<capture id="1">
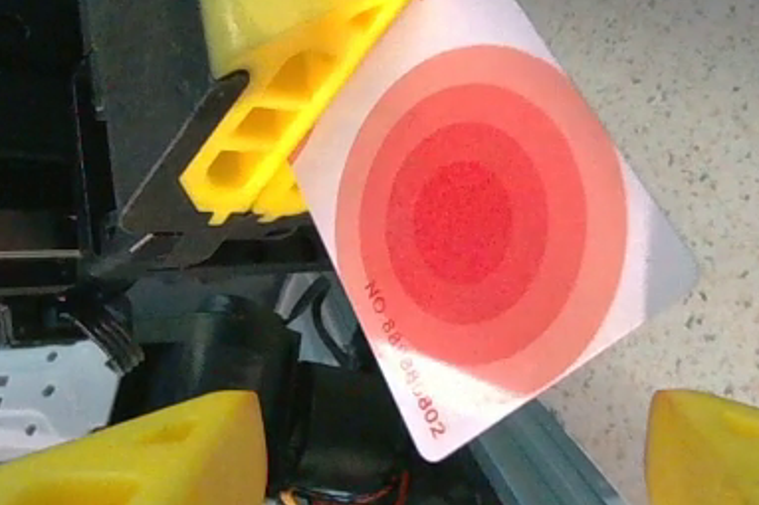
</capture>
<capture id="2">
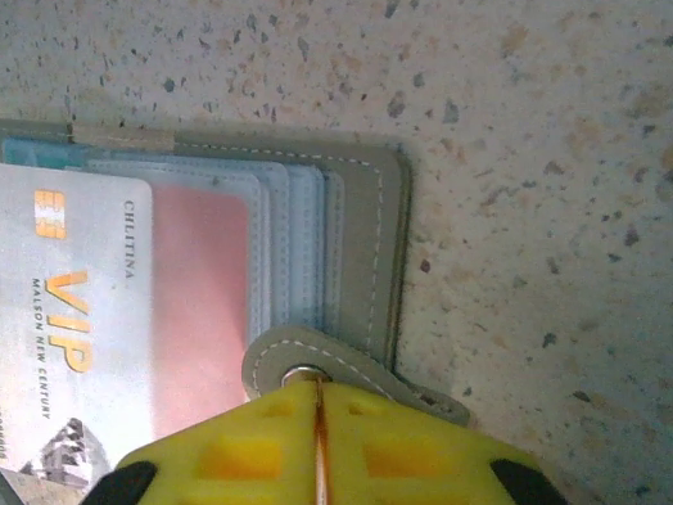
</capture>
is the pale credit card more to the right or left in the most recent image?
Left.

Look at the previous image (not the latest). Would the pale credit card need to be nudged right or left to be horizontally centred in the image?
Left.

